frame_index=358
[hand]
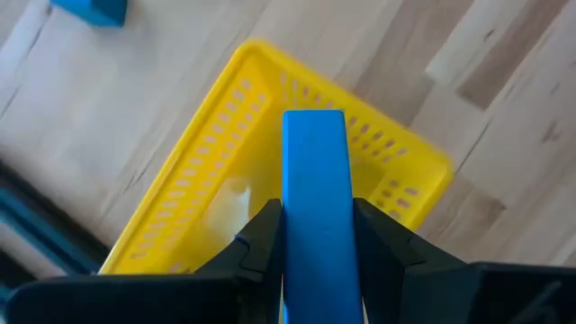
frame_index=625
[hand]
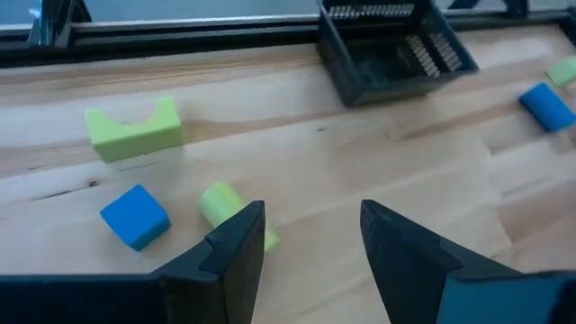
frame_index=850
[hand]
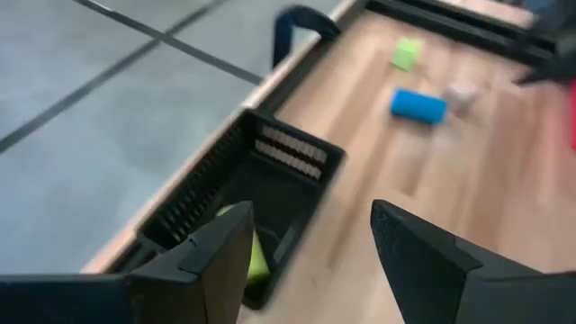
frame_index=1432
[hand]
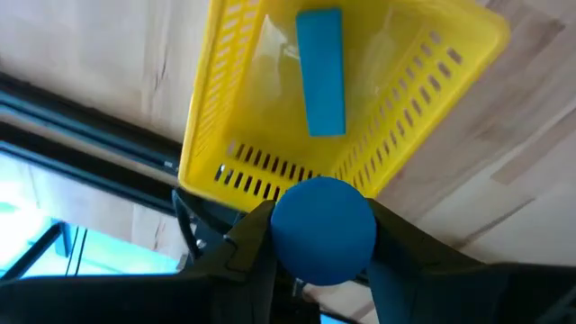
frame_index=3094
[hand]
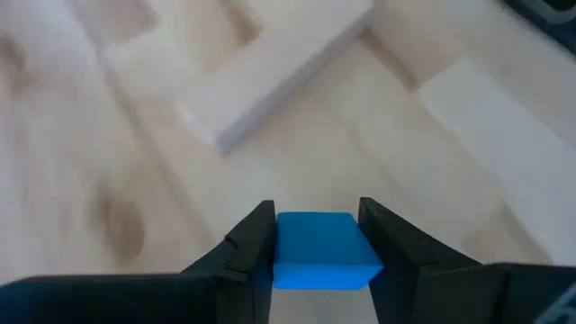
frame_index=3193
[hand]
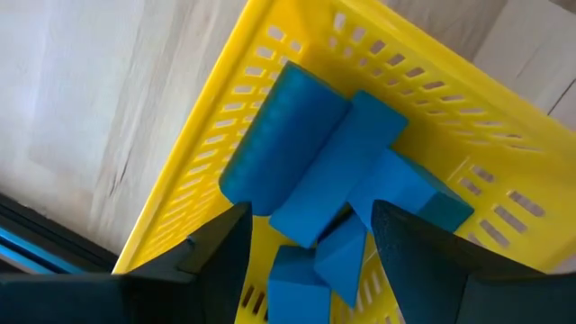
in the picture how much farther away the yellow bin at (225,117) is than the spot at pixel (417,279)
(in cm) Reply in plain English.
The yellow bin at (225,117) sits deeper in the scene than the spot at pixel (417,279), by 2.6cm.
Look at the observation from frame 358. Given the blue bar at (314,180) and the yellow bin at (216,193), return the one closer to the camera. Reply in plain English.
For the blue bar at (314,180) versus the yellow bin at (216,193), closer to the camera is the blue bar.
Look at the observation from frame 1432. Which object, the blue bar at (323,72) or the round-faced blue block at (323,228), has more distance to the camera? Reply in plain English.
In terms of distance to the camera, between the blue bar at (323,72) and the round-faced blue block at (323,228) the larger belongs to the blue bar.
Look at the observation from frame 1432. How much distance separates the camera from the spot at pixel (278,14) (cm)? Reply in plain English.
The spot at pixel (278,14) appears at a camera distance of 16.8cm.
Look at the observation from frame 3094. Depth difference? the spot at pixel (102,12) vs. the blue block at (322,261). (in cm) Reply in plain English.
Depth-wise, the spot at pixel (102,12) exceeds the blue block at (322,261) by 10.0cm.
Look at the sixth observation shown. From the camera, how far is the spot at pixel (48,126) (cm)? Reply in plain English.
Along the camera's viewing axis, the spot at pixel (48,126) is 16.5cm out.
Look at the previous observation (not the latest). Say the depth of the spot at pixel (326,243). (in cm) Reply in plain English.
The distance from the camera to the spot at pixel (326,243) comes out to 9.2cm.
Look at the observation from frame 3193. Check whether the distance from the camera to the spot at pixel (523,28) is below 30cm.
Yes
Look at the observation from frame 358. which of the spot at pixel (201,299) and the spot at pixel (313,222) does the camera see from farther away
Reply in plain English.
Depth comparison of the spot at pixel (201,299) and the spot at pixel (313,222): the farther is the spot at pixel (313,222).
